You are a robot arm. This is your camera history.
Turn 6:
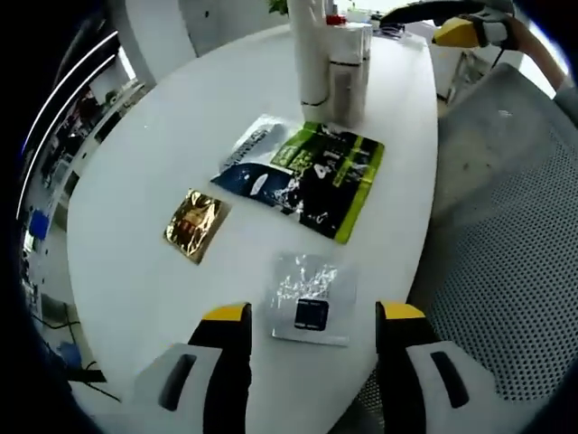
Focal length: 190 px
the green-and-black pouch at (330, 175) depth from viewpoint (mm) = 168
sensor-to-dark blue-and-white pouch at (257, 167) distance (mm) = 181
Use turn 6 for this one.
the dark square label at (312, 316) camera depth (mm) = 124
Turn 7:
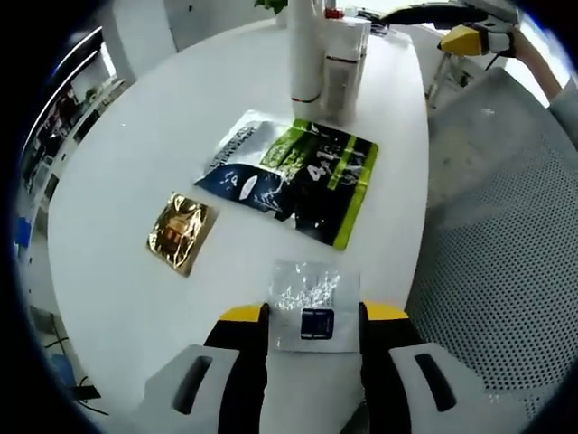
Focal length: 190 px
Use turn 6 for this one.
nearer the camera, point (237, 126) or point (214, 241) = point (214, 241)
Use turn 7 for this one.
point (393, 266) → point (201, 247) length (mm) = 153
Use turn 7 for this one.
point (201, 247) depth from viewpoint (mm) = 139
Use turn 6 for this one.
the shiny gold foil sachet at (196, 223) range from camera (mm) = 164
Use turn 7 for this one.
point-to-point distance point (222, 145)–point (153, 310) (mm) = 180
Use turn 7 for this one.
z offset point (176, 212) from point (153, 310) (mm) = 36
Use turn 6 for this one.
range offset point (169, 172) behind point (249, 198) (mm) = 34
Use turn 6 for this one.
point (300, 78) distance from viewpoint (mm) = 149
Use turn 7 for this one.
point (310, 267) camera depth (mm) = 134
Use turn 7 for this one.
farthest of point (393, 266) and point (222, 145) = point (222, 145)
